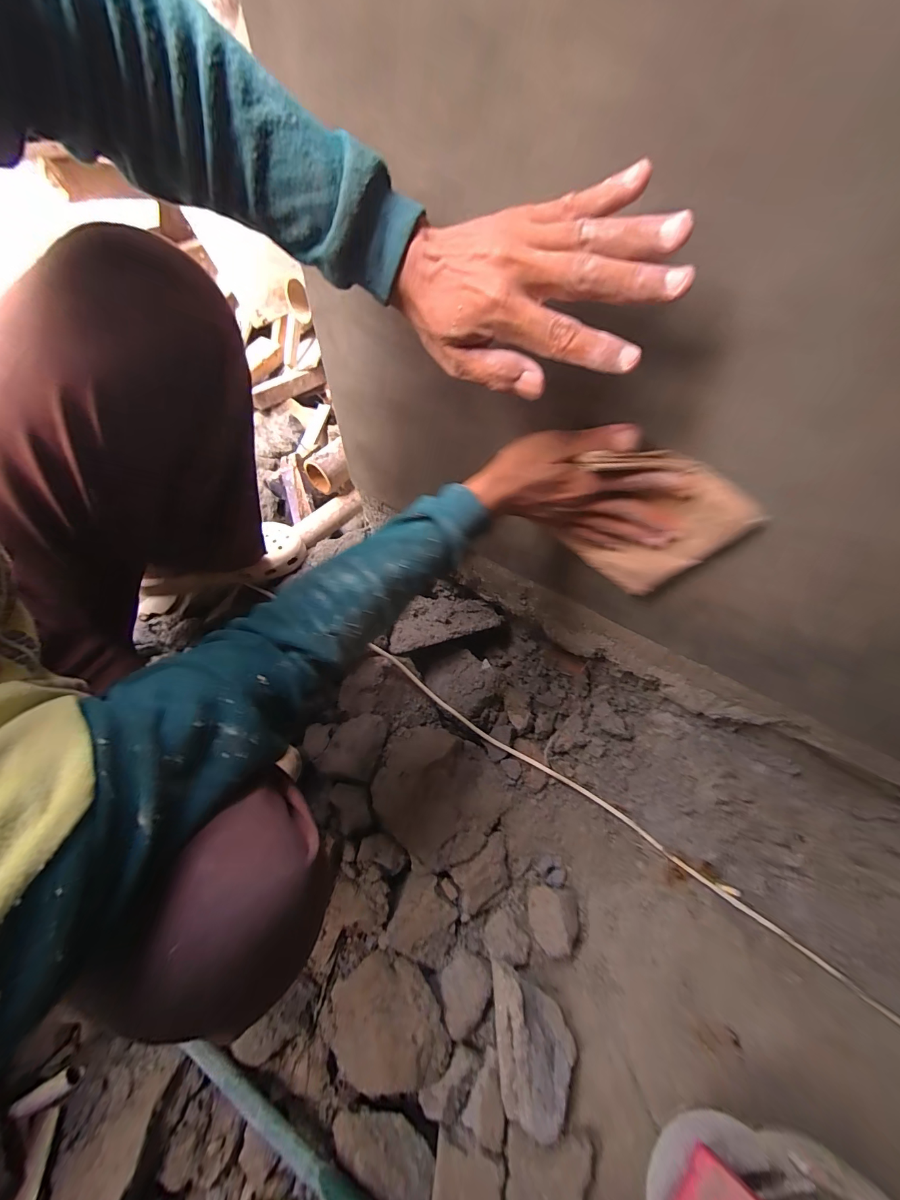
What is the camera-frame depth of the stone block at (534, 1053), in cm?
44.7
